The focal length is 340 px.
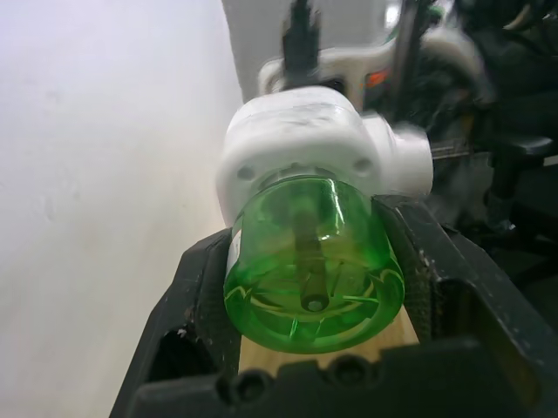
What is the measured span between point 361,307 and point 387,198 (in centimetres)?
2.9

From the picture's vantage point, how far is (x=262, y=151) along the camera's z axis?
100 mm

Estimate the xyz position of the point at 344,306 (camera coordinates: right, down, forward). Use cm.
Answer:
(1.6, 2.4, 8.5)

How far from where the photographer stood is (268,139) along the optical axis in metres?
0.10

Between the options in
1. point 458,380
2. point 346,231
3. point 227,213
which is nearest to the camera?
point 458,380

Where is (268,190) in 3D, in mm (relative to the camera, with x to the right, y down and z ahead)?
(-3, -5, 94)

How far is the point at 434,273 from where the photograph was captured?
2.50 inches

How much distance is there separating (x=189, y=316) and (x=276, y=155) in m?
0.05

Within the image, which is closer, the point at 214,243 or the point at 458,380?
the point at 458,380

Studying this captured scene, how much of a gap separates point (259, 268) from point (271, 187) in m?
0.03

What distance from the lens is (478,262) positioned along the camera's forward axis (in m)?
0.07

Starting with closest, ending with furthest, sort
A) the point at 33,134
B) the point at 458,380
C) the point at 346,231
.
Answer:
the point at 458,380, the point at 346,231, the point at 33,134

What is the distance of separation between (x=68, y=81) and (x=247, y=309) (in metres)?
0.33

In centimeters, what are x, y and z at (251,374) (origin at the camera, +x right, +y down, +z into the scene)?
(-0.5, 3.0, 6.2)

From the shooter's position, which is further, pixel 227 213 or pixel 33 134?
pixel 33 134

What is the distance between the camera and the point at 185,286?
2.86 inches

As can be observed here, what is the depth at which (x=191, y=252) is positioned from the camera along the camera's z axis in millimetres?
84

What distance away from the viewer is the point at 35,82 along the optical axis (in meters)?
0.28

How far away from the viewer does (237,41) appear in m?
0.66

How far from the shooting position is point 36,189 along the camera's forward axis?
28.9 centimetres

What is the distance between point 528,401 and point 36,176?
13.62 inches

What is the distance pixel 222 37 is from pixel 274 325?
686 mm

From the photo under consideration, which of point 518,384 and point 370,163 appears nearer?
point 518,384
